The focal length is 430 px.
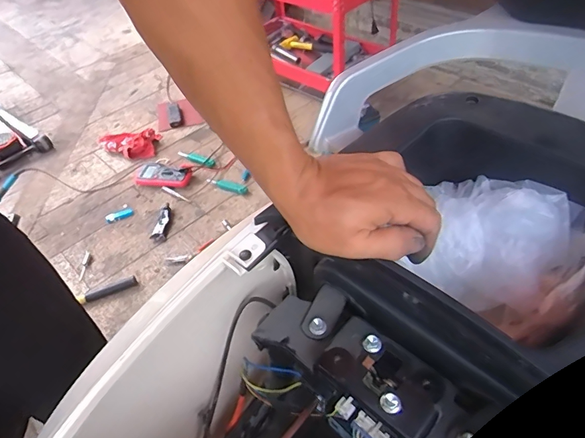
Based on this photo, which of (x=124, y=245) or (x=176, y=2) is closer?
(x=176, y=2)

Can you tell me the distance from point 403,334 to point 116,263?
1032 millimetres

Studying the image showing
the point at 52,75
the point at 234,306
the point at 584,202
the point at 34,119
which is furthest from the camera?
the point at 52,75

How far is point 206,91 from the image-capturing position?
0.892 feet

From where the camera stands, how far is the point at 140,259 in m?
1.198

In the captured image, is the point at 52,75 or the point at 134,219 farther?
the point at 52,75

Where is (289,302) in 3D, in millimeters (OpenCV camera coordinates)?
(-3, 76, 396)

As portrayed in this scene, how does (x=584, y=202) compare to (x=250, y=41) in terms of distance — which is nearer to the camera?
(x=250, y=41)

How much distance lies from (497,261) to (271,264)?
0.208 metres

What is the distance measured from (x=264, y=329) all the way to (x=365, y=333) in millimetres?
94

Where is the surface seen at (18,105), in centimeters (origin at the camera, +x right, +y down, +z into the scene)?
(-113.4, -46.9, 178.7)

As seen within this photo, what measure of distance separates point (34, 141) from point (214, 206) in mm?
763

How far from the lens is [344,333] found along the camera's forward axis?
34.3 cm

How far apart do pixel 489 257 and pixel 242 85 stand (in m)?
0.261

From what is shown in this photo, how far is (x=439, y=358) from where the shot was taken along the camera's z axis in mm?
325

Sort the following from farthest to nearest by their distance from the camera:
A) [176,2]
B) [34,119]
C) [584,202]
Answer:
[34,119] → [584,202] → [176,2]

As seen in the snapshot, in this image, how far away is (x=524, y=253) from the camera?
37.6cm

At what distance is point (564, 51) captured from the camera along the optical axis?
1.334ft

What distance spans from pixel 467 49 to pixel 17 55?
2.358m

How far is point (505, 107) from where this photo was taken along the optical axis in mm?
412

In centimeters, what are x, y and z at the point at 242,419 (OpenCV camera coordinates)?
(-5.6, 22.3, 48.0)

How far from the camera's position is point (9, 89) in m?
1.870

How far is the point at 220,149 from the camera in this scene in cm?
153.2
